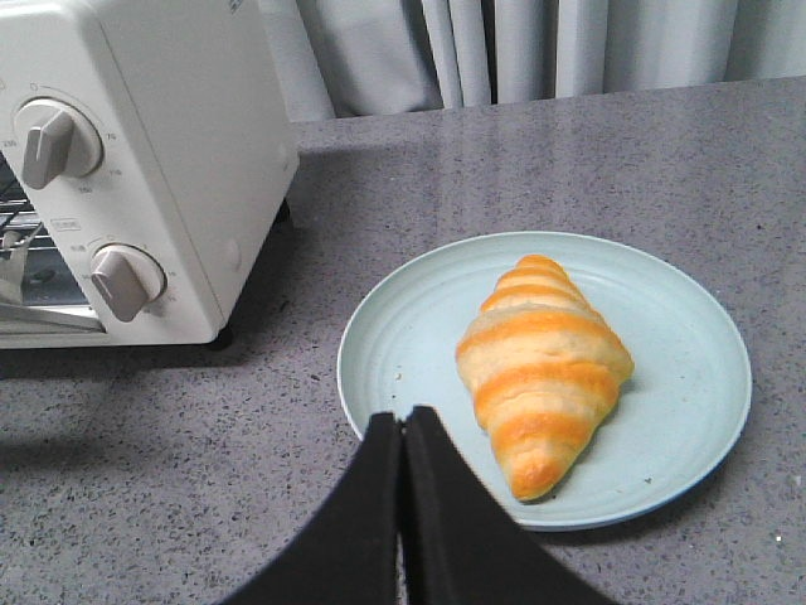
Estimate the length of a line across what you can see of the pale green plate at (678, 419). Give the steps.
Actual span ≈ 19.7 cm
Edges: (384, 280), (720, 462)
Span in the image = √((720 - 384)² + (462 - 280)²) = 382 px
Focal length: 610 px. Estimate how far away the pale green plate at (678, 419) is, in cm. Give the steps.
Depth = focal length · actual span / span in the image = 610 · 19.7 / 382 = 31.5 cm
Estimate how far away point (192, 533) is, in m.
0.285
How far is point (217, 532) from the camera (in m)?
0.283
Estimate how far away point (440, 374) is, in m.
0.337
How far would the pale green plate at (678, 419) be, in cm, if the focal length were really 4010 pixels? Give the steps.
Depth = focal length · actual span / span in the image = 4010 · 19.7 / 382 = 206.8 cm
